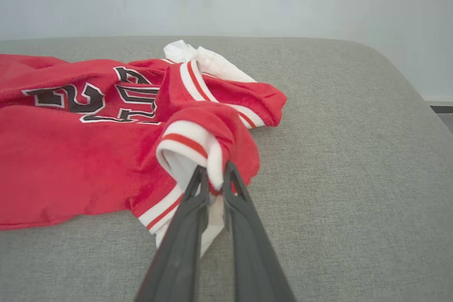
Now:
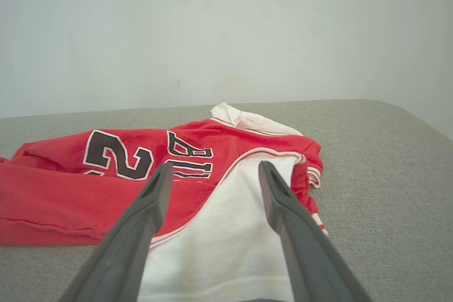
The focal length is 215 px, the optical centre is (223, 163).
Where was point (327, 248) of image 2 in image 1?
on the gripper
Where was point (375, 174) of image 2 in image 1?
[339, 150]
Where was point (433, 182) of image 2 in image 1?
[396, 161]
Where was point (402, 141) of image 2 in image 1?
[376, 105]
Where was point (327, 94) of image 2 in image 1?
[308, 27]
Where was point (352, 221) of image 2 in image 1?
[304, 209]
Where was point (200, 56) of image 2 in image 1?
out of view
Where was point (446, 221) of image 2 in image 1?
[398, 209]
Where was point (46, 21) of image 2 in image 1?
out of view
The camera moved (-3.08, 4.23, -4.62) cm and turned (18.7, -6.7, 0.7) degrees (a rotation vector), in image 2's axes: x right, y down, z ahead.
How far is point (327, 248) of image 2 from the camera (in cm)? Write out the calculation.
Match in image 1: it moves with the camera, so can't triangulate
Depth ~ 6.7 cm
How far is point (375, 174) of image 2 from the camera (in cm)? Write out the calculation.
Match in image 1: (339, 150)
Lens distortion: small
Without the rotation = (339, 150) rotated by (-18.7, 6.7, -0.7) degrees = (379, 222)
Parallax in y = 222 - 174 = 48 px
Pixels from centre = 222 - 163 = 59 px
Depth = (focal length * move down - pixels from centre * move ahead) / parallax = (215 * 4.23 - 59 * (-4.62)) / 48 = (909.45 - (-272.58)) / 48 = 1182.03 / 48 = 24.6 cm
